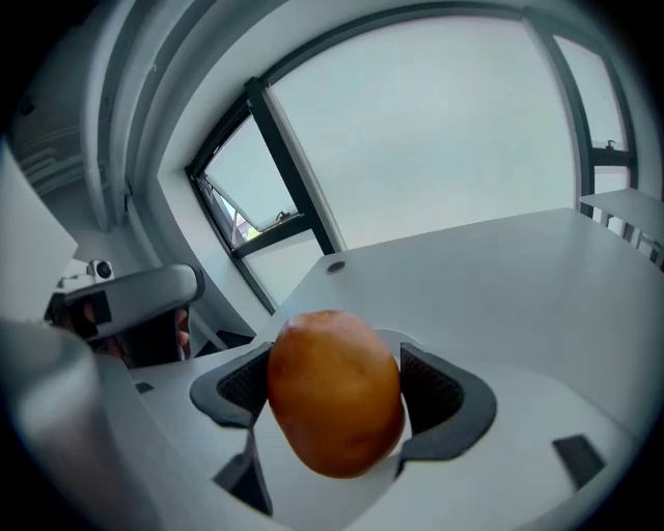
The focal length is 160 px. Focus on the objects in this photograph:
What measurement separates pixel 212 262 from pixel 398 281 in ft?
4.333

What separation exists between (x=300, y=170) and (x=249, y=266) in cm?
96.4

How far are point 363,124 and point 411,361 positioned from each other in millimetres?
830

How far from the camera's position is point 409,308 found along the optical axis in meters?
0.220

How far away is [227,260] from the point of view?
3.798 feet

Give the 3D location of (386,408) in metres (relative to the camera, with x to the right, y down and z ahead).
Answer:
(0.026, 0.074, 0.062)

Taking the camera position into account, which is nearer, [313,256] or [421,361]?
[421,361]

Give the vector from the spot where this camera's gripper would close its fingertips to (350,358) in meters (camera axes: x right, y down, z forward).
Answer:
(0.014, -0.007, -0.035)

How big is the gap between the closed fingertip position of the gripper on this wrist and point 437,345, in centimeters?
14.1

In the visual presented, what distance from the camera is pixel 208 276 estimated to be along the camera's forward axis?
3.342 ft

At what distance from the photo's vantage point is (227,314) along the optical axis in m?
1.307

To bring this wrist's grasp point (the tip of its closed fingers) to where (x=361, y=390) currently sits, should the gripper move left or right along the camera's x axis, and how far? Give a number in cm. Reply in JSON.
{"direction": "right", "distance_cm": 2.0}

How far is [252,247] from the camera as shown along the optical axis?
3.595 ft

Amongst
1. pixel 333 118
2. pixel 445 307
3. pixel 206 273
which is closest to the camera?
pixel 445 307

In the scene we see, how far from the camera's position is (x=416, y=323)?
0.193 meters

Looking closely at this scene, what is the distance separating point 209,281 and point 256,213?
68.5cm

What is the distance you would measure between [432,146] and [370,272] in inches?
25.35

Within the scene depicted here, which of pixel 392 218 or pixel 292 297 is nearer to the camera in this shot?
pixel 292 297

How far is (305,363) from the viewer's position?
0.230ft

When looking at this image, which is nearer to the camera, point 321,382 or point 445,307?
point 321,382

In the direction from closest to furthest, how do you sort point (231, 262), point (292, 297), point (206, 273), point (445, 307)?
point (445, 307) → point (292, 297) → point (206, 273) → point (231, 262)

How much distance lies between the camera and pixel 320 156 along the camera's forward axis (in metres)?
0.685

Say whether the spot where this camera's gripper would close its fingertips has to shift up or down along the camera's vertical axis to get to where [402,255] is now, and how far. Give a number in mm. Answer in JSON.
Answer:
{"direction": "up", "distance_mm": 75}

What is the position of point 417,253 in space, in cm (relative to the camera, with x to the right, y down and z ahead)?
(18.8, -2.6, 33.3)

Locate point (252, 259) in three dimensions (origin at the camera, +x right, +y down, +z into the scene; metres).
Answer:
(-0.690, -0.043, 1.225)

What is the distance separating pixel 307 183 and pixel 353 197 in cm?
23.7

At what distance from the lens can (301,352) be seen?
0.074m
